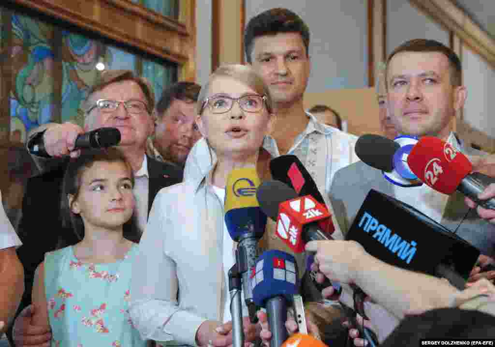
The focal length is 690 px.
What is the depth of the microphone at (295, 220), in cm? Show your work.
Opposite edges: (264, 181), (303, 251)
Physical size across the view ~ 14.0 cm
Apparent size = sqrt((303 - 264)**2 + (251 - 181)**2) = 80 px
Depth = focal length * physical size / apparent size = 690 * 14.0 / 80 = 120.8 cm
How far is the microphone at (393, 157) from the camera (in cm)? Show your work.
Opposite edges: (355, 142), (417, 142)
Physical size across the view ~ 13.2 cm
Apparent size = 417 - 355 = 62 px
Depth = focal length * physical size / apparent size = 690 * 13.2 / 62 = 146.9 cm
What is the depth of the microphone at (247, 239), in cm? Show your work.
Opposite edges: (252, 167), (251, 319)
Physical size across the view ~ 32.3 cm
Apparent size = sqrt((252 - 251)**2 + (319 - 167)**2) = 152 px
Depth = focal length * physical size / apparent size = 690 * 32.3 / 152 = 146.6 cm
